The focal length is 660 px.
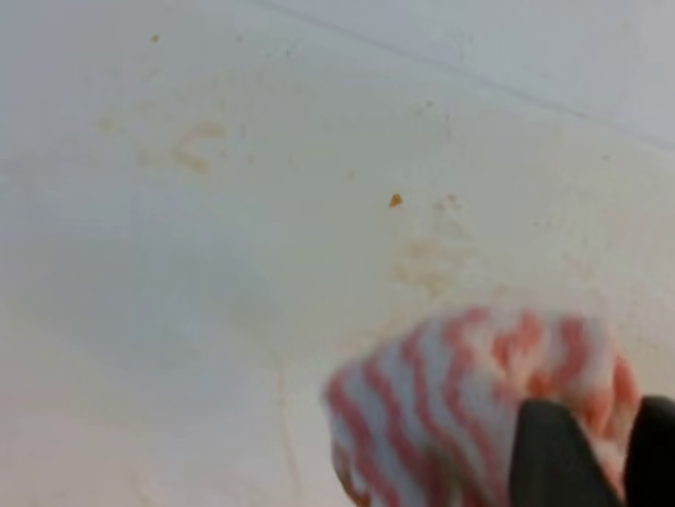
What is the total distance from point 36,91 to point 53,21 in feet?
0.217

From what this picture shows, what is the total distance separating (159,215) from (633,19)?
0.280 metres

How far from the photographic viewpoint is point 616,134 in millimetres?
419

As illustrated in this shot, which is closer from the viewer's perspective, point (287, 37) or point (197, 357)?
point (197, 357)

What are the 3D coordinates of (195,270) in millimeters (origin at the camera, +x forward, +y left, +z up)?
(322, 70, -8)

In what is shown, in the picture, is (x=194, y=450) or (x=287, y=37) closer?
(x=194, y=450)

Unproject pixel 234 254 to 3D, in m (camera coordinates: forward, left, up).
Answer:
(0.331, 0.052, 0.000)

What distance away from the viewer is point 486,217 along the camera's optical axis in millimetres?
366

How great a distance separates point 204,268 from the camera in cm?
32.4

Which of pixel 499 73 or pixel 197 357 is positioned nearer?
pixel 197 357

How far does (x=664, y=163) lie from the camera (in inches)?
16.05

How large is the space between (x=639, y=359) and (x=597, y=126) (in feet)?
0.540

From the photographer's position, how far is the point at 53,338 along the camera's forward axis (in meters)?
0.292

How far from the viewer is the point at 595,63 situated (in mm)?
401

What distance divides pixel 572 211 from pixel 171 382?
23.6cm

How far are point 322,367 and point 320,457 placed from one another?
4.2cm

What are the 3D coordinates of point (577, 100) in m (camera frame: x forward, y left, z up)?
(0.419, -0.149, 0.095)

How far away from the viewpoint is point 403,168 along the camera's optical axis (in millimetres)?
383

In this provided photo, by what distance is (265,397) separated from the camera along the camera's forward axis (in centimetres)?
28.7

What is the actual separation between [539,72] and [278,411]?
0.883 ft

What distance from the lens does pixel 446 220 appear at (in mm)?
362
